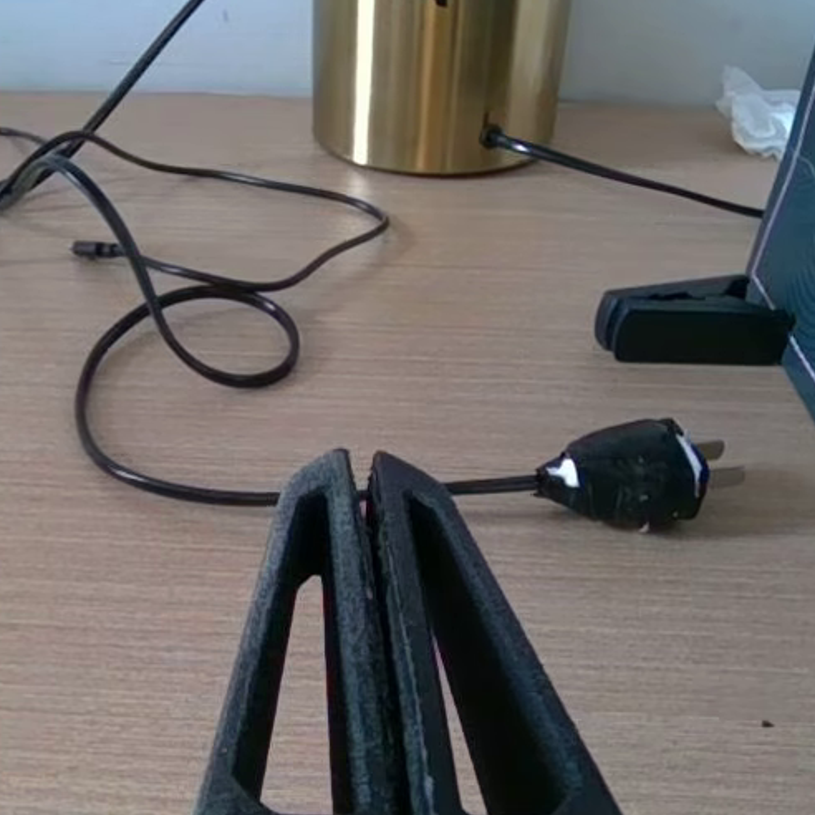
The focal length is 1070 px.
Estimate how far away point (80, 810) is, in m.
0.228
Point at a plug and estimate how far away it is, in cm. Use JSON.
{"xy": [623, 476], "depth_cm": 29.1}
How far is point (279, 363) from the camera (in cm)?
35.9
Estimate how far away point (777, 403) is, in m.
0.350
